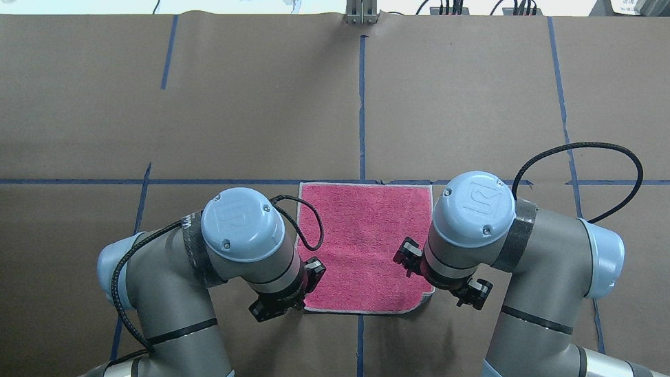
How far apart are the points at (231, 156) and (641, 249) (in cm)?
76.9
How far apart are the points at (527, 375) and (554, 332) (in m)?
0.051
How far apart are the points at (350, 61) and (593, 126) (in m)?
0.503
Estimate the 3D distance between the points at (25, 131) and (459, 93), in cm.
85.4
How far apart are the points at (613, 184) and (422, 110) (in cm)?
38.7
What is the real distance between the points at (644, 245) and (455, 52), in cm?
53.2
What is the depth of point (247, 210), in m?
0.486
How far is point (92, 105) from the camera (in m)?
0.950
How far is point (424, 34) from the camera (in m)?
1.023
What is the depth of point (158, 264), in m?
0.492
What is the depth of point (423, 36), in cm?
102.3
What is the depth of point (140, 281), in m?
0.492
